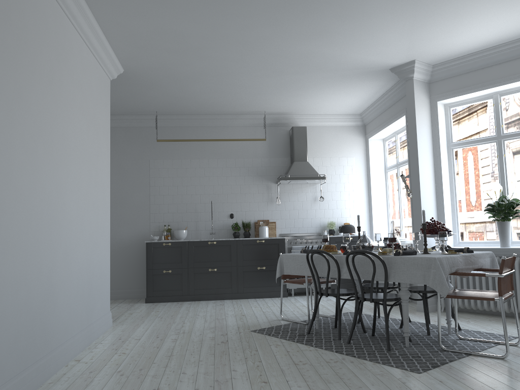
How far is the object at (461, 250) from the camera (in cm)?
442.1
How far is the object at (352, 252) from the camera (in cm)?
470.5
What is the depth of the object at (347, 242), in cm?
494.8
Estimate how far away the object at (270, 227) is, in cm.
843.1
